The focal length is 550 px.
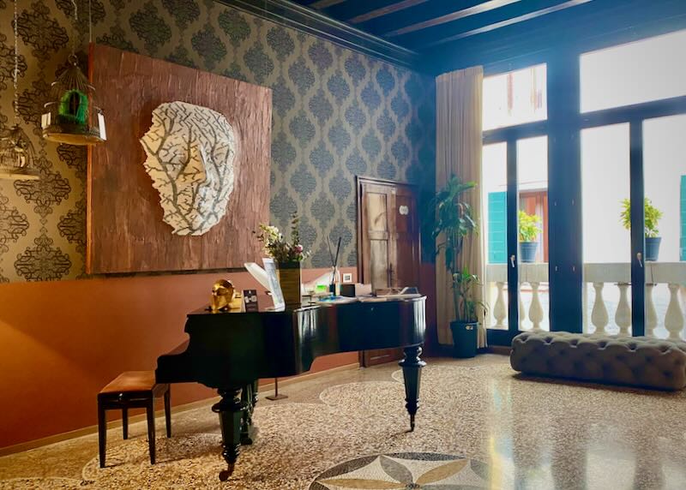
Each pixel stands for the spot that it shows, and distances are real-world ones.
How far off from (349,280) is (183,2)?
10.1 feet

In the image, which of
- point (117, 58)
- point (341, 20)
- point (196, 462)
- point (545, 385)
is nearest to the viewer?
point (196, 462)

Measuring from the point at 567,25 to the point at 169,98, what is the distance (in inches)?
171

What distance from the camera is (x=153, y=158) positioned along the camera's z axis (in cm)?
416

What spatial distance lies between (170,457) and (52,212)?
1802 millimetres

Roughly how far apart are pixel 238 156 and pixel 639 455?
3.66m

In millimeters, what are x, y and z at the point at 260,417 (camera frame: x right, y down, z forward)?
(-615, 1284, 4090)

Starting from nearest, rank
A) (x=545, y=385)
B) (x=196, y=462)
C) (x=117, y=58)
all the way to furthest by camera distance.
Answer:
1. (x=196, y=462)
2. (x=117, y=58)
3. (x=545, y=385)

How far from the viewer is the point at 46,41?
369 centimetres

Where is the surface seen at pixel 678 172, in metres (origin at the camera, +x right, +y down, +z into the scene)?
(3.35, -0.72, 5.48)

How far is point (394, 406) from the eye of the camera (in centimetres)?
433

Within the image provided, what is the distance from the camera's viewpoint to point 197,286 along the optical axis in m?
4.49

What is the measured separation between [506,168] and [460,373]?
256 centimetres

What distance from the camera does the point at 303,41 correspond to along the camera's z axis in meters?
5.51

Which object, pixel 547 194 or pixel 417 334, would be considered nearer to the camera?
pixel 417 334

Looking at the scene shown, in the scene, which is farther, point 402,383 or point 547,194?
point 547,194

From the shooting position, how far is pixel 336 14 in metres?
5.82

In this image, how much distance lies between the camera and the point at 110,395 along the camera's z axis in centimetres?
312

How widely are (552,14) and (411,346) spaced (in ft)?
14.5

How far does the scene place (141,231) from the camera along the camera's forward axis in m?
4.12

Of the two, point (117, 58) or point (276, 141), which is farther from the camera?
point (276, 141)

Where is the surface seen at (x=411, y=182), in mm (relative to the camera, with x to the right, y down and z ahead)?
(848, -784, 6844)

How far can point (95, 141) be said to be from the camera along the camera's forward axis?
3283 mm
